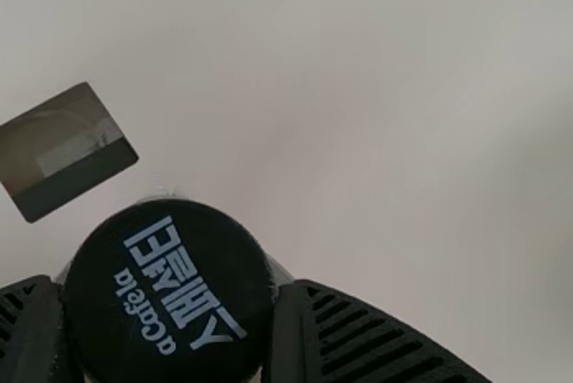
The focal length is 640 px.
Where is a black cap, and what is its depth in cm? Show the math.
Pixel: (169, 283)
Opposite edges: (66, 306), (271, 306)
Span in pixels = 271 − 66 = 205 px
Real span ≈ 3.8 cm
Distance = focal length × real span / span in pixels = 640 × 3.8 / 205 = 11.9 cm
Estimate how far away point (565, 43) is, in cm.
35.4
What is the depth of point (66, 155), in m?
0.306
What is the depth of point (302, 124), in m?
0.323
